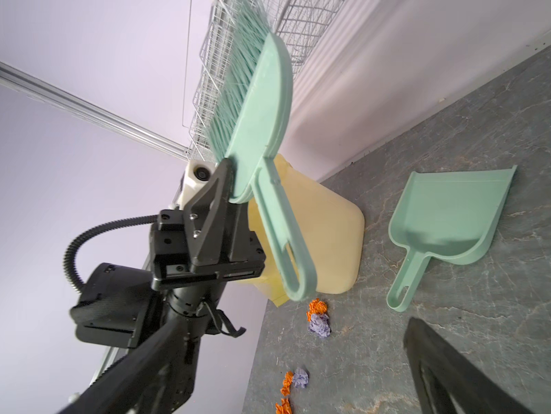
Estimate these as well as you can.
1. Is the mint green dustpan at pixel <451, 215> closest to the left or right edge of the photo?
right
2. If the photo were rotated 90 degrees clockwise, which would be further right: the mint green dustpan at pixel <451, 215> or the mint green brush at pixel <261, 107>?
the mint green brush
3. Suppose the planner mirrors the frame horizontally. Which side, right or left, holds the mint green dustpan at pixel <451, 215>?
left
